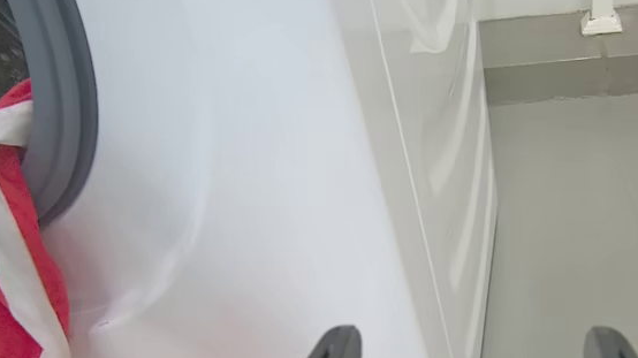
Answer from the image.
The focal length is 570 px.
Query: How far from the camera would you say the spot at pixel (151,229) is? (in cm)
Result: 38.7 centimetres
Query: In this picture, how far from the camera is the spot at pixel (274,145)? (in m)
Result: 0.302 metres
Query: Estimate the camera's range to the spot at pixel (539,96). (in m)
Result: 1.076 metres
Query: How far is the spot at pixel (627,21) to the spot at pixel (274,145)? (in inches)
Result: 42.3 inches
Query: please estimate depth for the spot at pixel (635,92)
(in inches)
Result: 39.5 inches
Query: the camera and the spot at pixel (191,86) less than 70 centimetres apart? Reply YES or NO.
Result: YES
